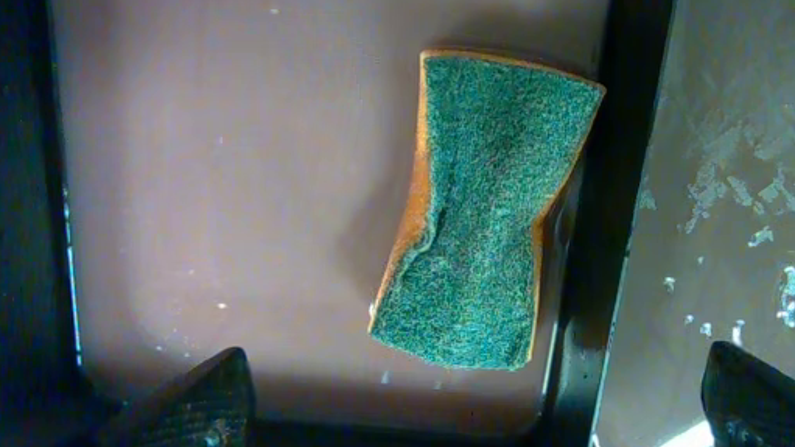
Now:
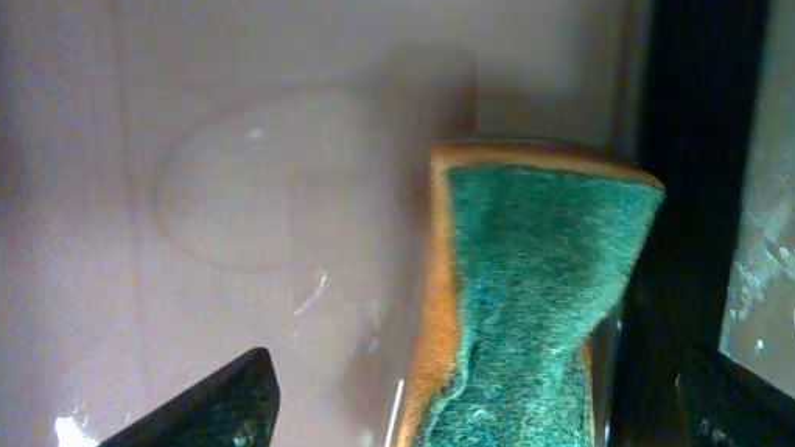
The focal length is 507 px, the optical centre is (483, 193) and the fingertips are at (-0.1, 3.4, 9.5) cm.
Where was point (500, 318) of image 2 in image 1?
[463, 186]
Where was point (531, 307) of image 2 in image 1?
[484, 176]
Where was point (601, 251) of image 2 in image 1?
[544, 134]
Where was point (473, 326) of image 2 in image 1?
[443, 193]
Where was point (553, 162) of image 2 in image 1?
[512, 61]
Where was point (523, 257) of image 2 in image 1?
[482, 135]
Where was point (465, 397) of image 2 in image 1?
[432, 252]
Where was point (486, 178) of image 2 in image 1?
[456, 65]
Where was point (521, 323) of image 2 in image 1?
[477, 189]
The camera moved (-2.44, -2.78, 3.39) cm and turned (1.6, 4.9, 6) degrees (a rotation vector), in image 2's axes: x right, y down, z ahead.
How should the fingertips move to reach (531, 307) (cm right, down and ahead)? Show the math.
Same point in image 1: (484, 176)
Lens distortion: small
With the camera's turn undone = (484, 176) rotated by (-1.6, -4.9, -6) degrees = (440, 192)
Disparity in y = 192 - 307 = -115 px
Pixels from centre = 192 - 193 = -1 px
Depth = (focal length · move down - pixels from centre · move ahead) / disparity = (507 · (-2.78) - (-1) · 3.39) / (-115) = (-1409.46 - (-3.39)) / (-115) = -1406.07 / (-115) = 12.2 cm
Right of the camera = (x - centre x) · depth / focal length = (531 - 483) · 12.2 / 507 = 1.2 cm
Down from the camera = (y - centre y) · depth / focal length = (307 - 193) · 12.2 / 507 = 2.7 cm
Offset = (right, down, depth) - fingertips = (1.2, 2.7, 12.2) - (-0.1, 3.4, 9.5) = (1.3, -0.7, 2.7) cm
Is that point where the fingertips would close? no
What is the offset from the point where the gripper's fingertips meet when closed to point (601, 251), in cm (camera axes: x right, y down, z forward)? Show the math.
Same point in image 1: (544, 134)
Lens distortion: small
With the camera's turn undone = (544, 134) rotated by (-1.6, -4.9, -6) degrees = (495, 145)
Disparity in x = 495 - 601 = -106 px
Pixels from centre = 495 - 483 = 12 px
Depth = (focal length · move right - pixels from centre · move ahead) / disparity = (507 · (-2.44) - 12 · 3.39) / (-106) = (-1237.08 - 40.68) / (-106) = -1277.76 / (-106) = 12.1 cm
Right of the camera = (x - centre x) · depth / focal length = (601 - 483) · 12.1 / 507 = 2.8 cm
Down from the camera = (y - centre y) · depth / focal length = (251 - 193) · 12.1 / 507 = 1.4 cm
Offset = (right, down, depth) - fingertips = (2.8, 1.4, 12.1) - (-0.1, 3.4, 9.5) = (2.9, -2.0, 2.6) cm
Is that point where the fingertips would close? no
